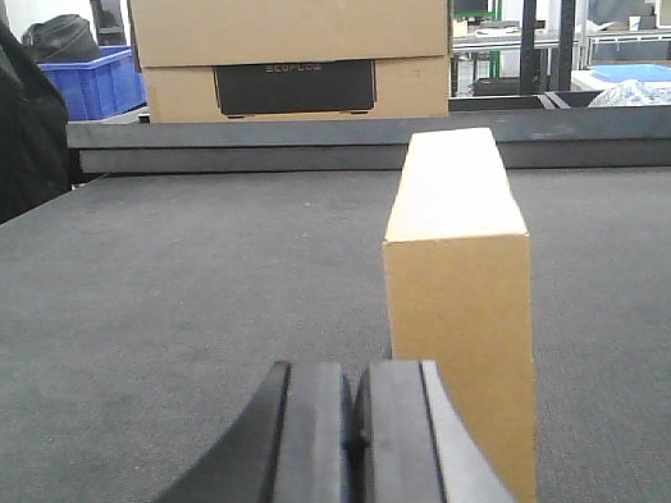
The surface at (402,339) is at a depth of 0.23 metres.
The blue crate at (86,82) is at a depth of 1.63 metres.
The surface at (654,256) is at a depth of 0.59 metres.
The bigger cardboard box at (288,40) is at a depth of 0.92 metres.
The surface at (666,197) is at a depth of 0.75 metres.
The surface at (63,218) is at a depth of 0.84 metres.
